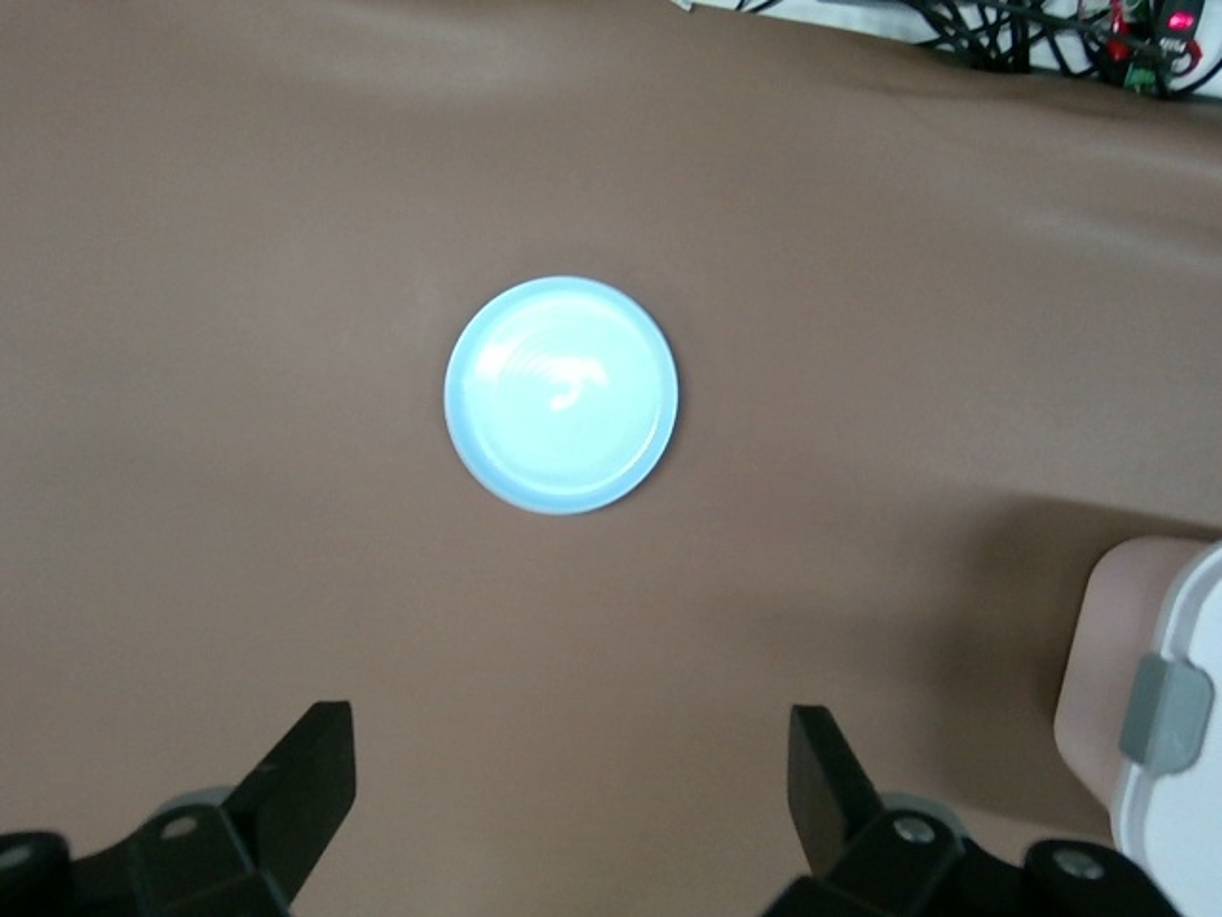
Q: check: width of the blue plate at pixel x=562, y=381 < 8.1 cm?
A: nope
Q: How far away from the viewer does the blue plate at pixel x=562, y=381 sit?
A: The blue plate at pixel x=562, y=381 sits about 59.8 cm away.
